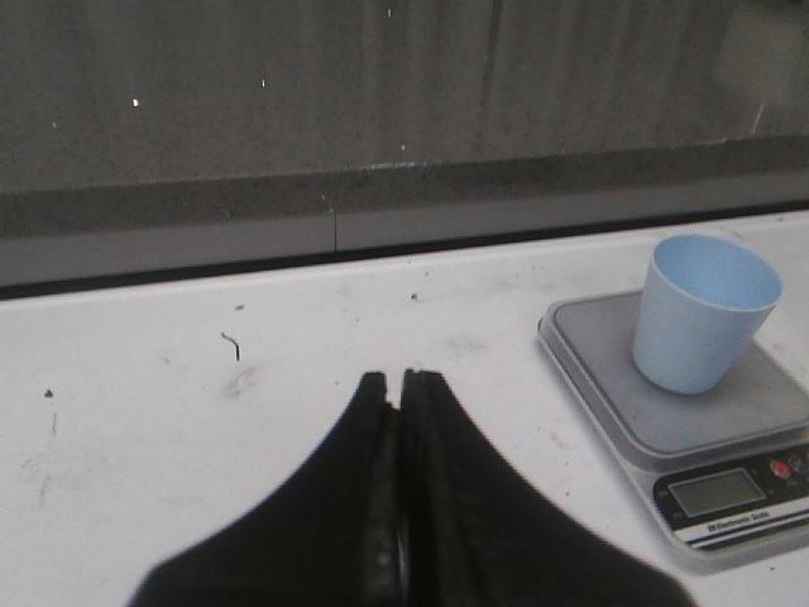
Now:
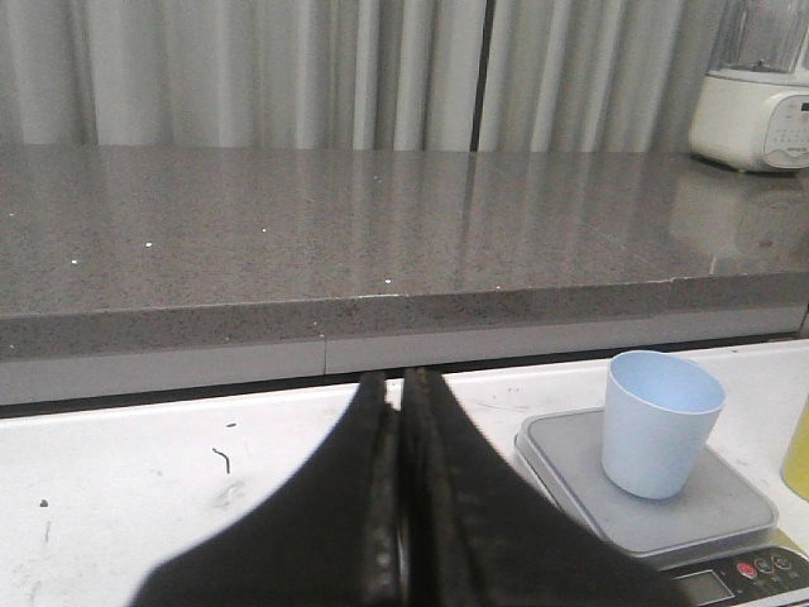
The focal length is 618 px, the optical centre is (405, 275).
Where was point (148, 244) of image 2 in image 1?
[135, 103]
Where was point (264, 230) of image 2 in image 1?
[264, 84]
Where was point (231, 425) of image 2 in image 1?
[240, 307]
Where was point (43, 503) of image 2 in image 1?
[48, 394]
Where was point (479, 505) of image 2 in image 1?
on the gripper
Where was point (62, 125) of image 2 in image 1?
out of view
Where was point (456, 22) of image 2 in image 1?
out of view
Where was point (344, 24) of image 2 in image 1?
out of view
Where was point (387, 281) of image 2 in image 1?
[402, 147]
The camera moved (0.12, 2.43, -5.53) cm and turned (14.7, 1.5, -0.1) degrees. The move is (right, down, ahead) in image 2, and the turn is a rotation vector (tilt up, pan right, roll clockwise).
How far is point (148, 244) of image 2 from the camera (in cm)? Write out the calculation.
Same point in image 1: (135, 103)
Lens distortion: small
Without the rotation = (135, 103) rotated by (-14.7, -1.5, 0.1) degrees = (126, 264)
Shift in x = 126 − 148 = -22 px
Pixels from centre = 126 − 405 = -279 px
Depth = (focal length × move right − pixels from centre × move ahead) / shift = (618 × 0.12 − (-279) × (-5.53)) / (-22) = (74.16 − 1542.87) / (-22) = -1468.71 / (-22) = 66.8 cm
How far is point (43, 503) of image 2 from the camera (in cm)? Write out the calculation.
Same point in image 1: (48, 394)
Lens distortion: small
Without the rotation = (48, 394) rotated by (-14.7, -1.5, 0.1) degrees = (-8, 574)
Shift in y = 574 − 503 = 71 px
Pixels from centre = 574 − 275 = 299 px
Depth = (focal length × move down − pixels from centre × move ahead) / shift = (618 × 2.43 − 299 × (-5.53)) / 71 = (1501.74 − (-1653.47)) / 71 = 3155.21 / 71 = 44.4 cm
